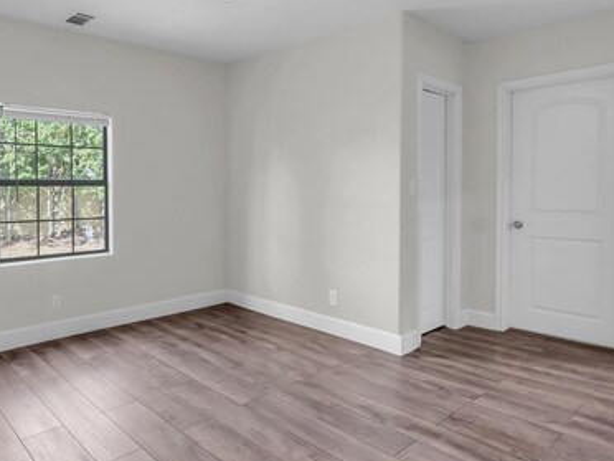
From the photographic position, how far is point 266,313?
183 inches

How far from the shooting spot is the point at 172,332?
3941 mm

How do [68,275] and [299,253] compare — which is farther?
[299,253]

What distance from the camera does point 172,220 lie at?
4.50 metres

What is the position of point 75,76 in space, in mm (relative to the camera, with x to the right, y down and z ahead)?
(-1920, -1273, 3655)

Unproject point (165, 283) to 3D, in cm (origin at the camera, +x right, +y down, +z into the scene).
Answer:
(-139, 52, 447)

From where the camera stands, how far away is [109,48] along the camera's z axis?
3890mm

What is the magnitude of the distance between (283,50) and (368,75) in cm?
103

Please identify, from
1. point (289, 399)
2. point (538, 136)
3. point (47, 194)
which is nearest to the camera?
point (289, 399)

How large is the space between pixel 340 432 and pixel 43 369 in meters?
2.04

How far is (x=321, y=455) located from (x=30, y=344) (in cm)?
253

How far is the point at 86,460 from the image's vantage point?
2.04 m

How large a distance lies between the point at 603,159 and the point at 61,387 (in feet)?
13.9

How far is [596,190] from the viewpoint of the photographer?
13.4ft

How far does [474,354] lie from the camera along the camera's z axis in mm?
3816

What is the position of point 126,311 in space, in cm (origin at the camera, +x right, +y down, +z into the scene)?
(-166, 74, 412)

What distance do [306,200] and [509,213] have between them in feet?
5.71

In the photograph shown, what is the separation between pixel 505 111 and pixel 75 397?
13.2 feet

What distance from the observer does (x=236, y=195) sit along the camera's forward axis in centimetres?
495

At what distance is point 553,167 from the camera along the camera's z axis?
4268 millimetres

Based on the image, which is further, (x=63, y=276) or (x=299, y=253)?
(x=299, y=253)

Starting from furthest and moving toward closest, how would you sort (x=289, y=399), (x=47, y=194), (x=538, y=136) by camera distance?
(x=538, y=136) > (x=47, y=194) > (x=289, y=399)
